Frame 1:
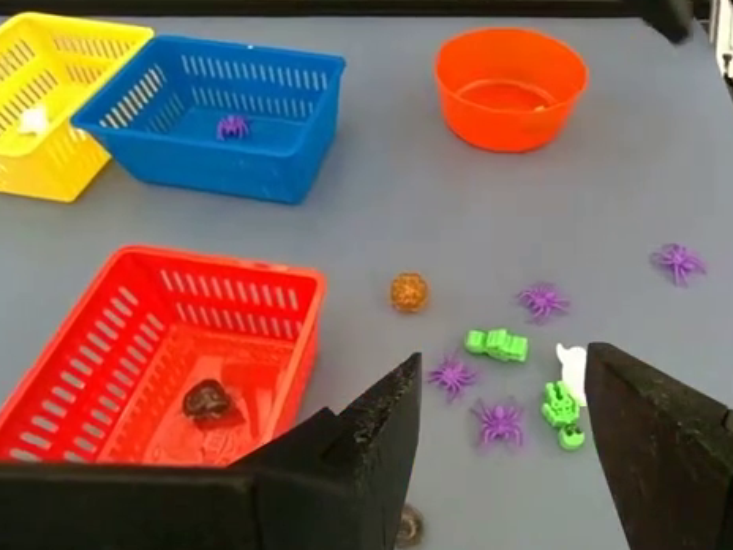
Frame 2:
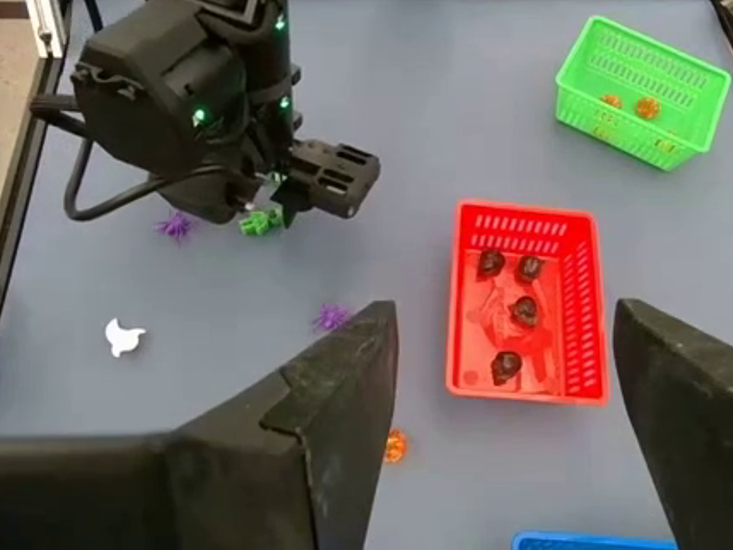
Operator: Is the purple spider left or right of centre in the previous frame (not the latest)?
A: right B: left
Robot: A
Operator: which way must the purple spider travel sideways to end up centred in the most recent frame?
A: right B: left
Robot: A
